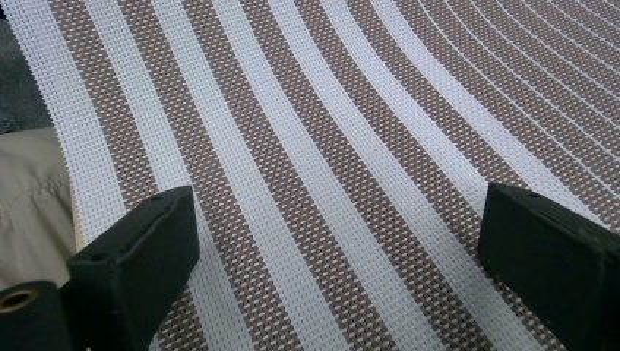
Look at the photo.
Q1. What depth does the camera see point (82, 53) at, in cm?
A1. 12.2 cm

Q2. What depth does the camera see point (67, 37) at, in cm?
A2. 12.2 cm

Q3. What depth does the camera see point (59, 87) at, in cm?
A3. 11.6 cm

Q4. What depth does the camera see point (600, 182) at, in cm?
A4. 11.0 cm

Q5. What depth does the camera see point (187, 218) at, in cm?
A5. 7.9 cm

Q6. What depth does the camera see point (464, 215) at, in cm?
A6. 10.5 cm

